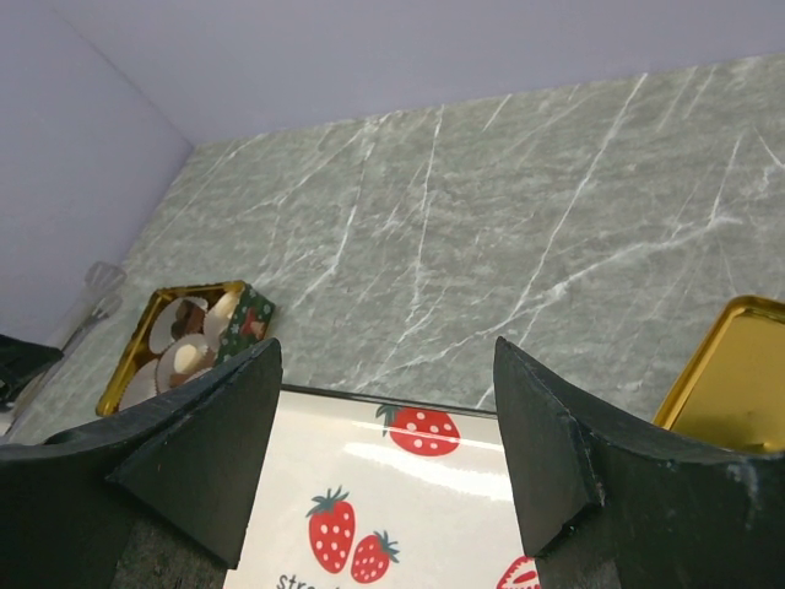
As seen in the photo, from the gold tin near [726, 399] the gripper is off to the left.
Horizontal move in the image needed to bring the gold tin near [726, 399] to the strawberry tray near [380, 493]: left.
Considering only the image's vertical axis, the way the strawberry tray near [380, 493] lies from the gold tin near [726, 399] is down.
